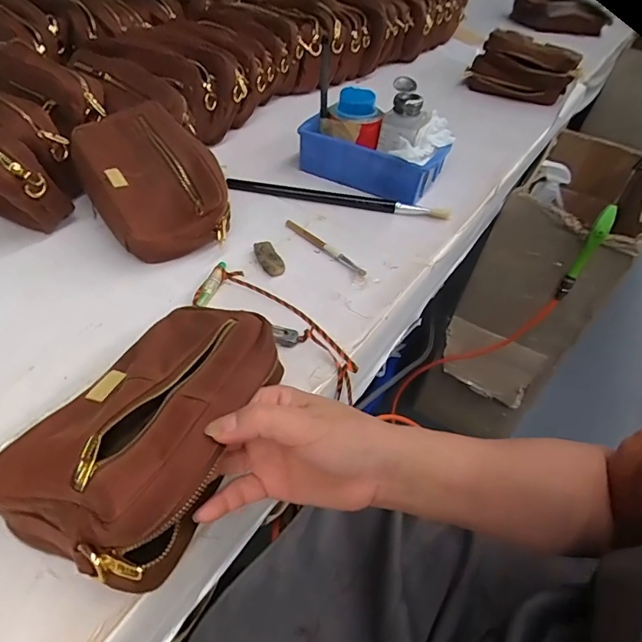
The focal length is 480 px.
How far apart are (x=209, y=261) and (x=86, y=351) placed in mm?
164

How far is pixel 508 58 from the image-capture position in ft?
3.399

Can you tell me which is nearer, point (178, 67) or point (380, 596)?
point (380, 596)

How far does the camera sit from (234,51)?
0.781m

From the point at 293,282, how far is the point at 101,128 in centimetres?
29.6

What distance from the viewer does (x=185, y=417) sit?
281 mm

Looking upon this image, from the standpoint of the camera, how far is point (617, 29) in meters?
1.731

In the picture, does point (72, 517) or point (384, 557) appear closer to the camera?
point (72, 517)

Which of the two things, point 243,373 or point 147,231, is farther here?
point 147,231

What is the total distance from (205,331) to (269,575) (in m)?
0.295

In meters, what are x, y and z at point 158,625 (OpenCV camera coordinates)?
(-0.116, 0.217, 0.339)

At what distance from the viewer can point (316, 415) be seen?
0.277 m

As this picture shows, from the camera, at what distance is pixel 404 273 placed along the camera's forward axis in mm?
550

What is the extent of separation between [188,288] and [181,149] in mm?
177

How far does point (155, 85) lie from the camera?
63.5cm

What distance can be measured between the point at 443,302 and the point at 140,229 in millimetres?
758

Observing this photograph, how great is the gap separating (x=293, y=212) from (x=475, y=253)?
527 mm

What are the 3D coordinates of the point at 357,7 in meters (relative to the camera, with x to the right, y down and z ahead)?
(0.081, -0.697, 1.056)

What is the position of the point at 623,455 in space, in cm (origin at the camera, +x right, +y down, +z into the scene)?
(22.6, 10.0, 35.4)

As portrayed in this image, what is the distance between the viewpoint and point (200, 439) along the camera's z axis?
27.0 cm

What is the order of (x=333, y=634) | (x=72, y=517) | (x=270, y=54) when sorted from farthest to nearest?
1. (x=270, y=54)
2. (x=333, y=634)
3. (x=72, y=517)

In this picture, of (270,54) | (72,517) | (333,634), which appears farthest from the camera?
(270,54)

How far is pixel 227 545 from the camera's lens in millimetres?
385
